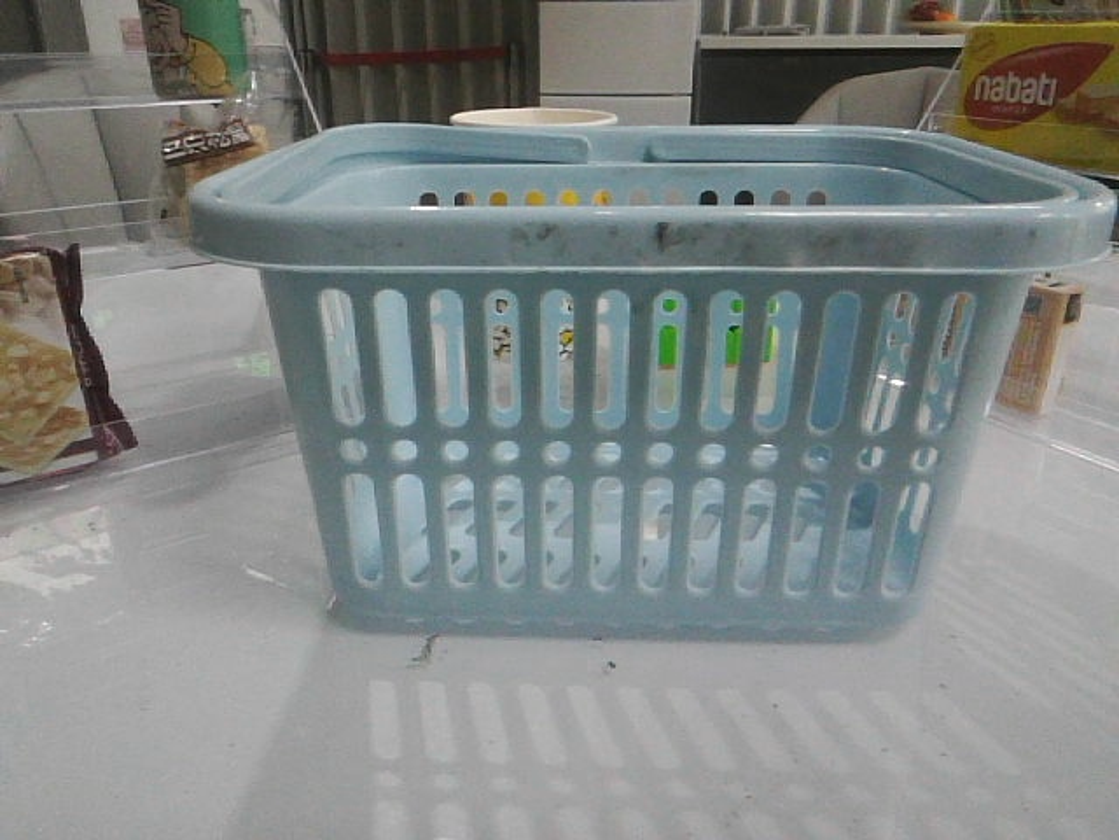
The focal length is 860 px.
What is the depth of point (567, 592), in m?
0.348
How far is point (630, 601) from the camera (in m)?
0.348
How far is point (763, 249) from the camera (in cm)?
26.1
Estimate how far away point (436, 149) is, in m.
0.468
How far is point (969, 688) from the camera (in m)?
0.334
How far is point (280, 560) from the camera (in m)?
0.415
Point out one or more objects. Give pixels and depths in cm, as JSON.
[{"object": "bagged bread in clear wrapper", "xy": [193, 151], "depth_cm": 54.4}, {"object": "yellow nabati wafer box", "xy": [1048, 91], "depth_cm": 58.7}, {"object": "green cartoon snack box", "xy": [194, 49], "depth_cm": 58.6}, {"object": "beige small carton box", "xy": [1056, 303], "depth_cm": 52.2}, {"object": "white paper cup", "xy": [544, 116], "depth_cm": 67.8}, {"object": "brown cracker snack bag", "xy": [58, 405], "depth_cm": 47.1}]
